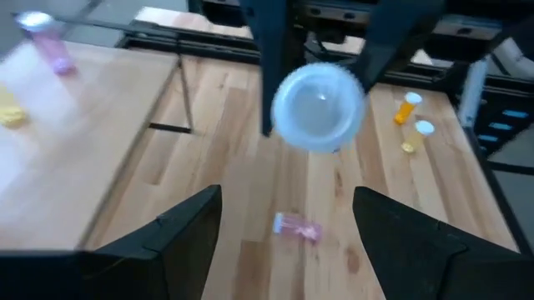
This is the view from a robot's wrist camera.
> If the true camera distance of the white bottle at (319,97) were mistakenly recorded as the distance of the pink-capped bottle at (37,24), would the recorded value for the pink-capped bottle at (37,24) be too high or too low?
Too low.
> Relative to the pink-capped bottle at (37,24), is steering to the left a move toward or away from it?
Toward.
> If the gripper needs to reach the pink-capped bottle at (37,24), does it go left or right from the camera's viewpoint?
Left.
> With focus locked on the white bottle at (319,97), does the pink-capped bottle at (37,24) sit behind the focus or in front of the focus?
Behind the focus.
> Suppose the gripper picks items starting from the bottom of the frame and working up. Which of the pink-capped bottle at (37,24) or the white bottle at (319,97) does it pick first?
The white bottle.
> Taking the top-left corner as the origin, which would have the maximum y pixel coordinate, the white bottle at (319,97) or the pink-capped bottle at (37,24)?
The white bottle.
